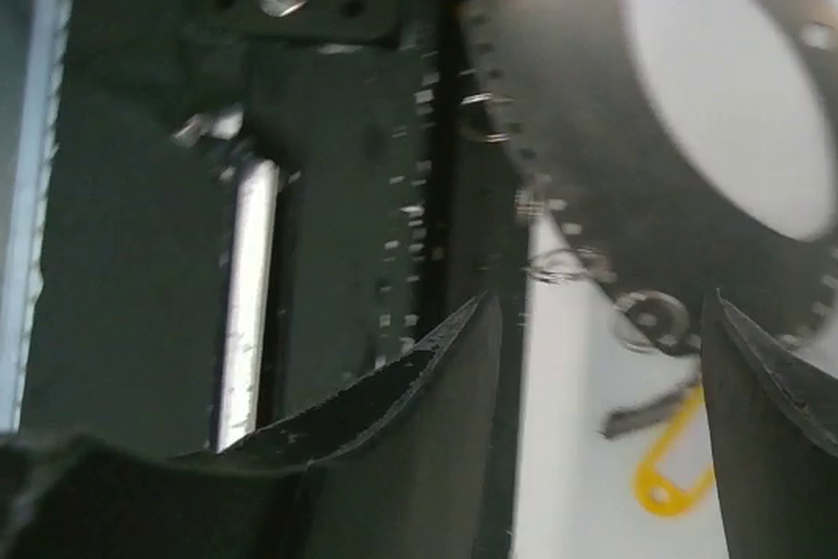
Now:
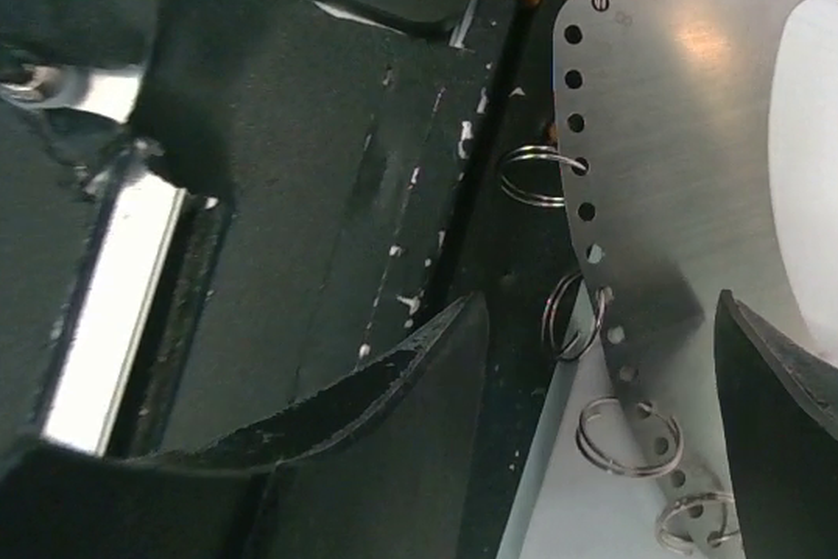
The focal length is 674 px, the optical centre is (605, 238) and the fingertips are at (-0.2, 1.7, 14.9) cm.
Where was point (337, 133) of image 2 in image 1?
[349, 117]
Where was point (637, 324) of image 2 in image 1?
[588, 220]
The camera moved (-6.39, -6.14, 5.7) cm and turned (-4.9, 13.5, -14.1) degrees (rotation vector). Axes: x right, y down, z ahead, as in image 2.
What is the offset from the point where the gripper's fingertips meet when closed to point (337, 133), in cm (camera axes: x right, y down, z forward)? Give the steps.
Match in image 1: (349, 117)
Lens distortion: small
With the camera's turn undone = (349, 117) rotated by (4.9, -13.5, 14.1) degrees = (191, -52)
Parallax in y = -52 - 133 = -185 px
Pixels from centre = -52 - 238 = -290 px
Depth = (focal length * move down - pixels from centre * move ahead) / parallax = (674 * (-6.14) - (-290) * 5.7) / (-185) = (-4138.36 - (-1653)) / (-185) = -2485.36 / (-185) = 13.4 cm
Right of the camera = (x - centre x) * depth / focal length = (337 - 605) * 13.4 / 674 = -5.3 cm
Down from the camera = (y - centre y) * depth / focal length = (133 - 238) * 13.4 / 674 = -2.1 cm
Offset = (right, down, depth) - fingertips = (-5.3, -2.1, 13.4) - (-0.2, 1.7, 14.9) = (-5.1, -3.8, -1.5) cm
Between the fingers? no
